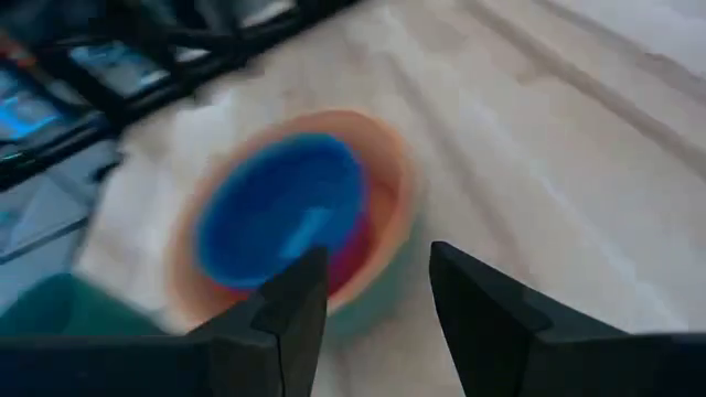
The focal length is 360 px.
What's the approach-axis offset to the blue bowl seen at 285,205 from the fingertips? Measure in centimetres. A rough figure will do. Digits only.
16
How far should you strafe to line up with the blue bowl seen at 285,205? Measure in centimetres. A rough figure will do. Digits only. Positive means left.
6
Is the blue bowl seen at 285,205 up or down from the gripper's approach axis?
down
